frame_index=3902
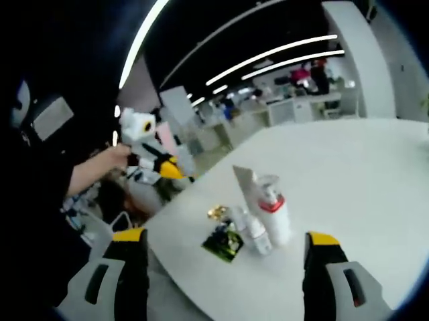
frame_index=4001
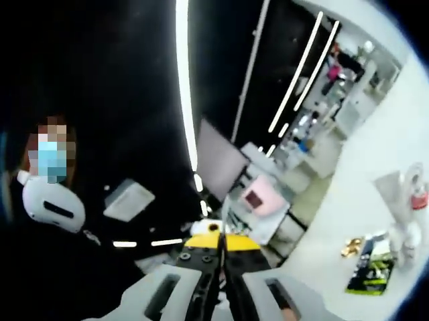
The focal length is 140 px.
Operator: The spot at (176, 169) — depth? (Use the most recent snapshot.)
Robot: It's roughly 128.1 inches from the lens.
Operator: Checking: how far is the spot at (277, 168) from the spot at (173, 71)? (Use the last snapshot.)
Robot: Roughly 153.6 inches in a straight line.
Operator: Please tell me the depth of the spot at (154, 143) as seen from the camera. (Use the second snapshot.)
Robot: Roughly 91.6 inches from the viewpoint.
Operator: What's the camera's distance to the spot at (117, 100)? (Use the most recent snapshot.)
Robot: Around 53.1 inches.
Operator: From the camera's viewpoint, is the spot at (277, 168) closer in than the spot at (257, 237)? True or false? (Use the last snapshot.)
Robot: false
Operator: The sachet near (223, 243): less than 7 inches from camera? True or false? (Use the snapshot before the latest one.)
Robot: false
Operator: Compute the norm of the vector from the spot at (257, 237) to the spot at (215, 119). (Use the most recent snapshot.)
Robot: Estimated: 116.1 inches.
